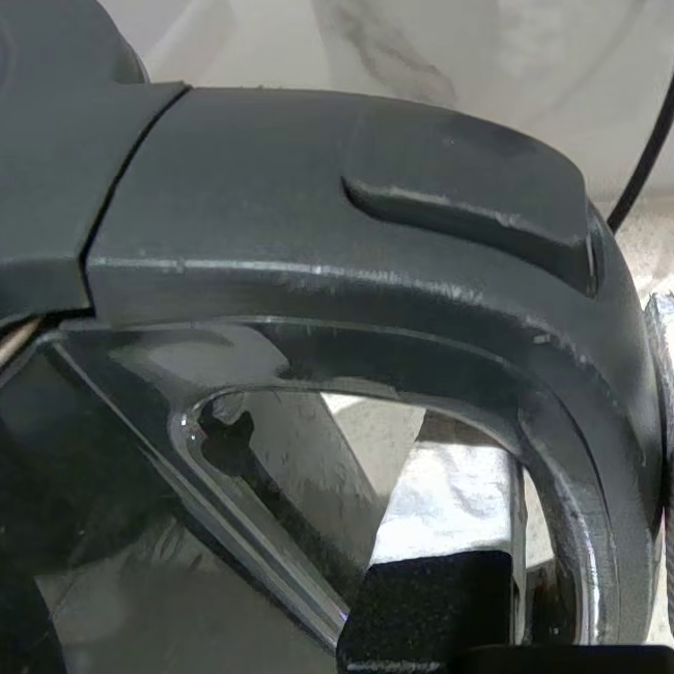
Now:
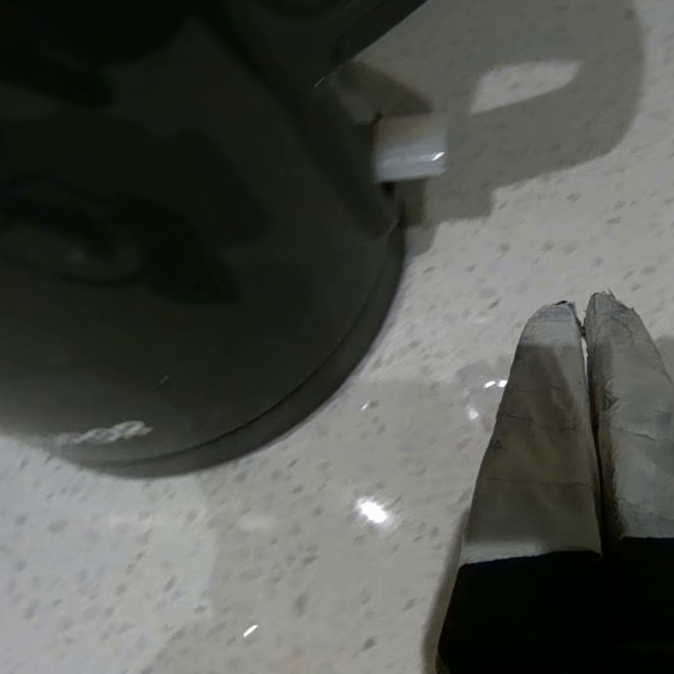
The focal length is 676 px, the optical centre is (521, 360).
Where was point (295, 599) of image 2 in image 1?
out of view
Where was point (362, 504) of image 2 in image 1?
out of view
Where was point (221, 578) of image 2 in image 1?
out of view
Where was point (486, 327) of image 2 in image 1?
out of view
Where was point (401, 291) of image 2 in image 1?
out of view
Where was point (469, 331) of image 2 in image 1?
out of view
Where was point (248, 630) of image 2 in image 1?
out of view
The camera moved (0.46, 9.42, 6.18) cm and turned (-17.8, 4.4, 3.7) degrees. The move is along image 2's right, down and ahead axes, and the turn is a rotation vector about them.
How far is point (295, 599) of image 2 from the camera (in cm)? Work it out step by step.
Same point in image 1: out of view, so can't triangulate
Estimated depth ≈ 16.7 cm
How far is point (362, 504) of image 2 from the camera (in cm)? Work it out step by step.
Same point in image 1: out of view, so can't triangulate
Estimated depth ≈ 17.5 cm
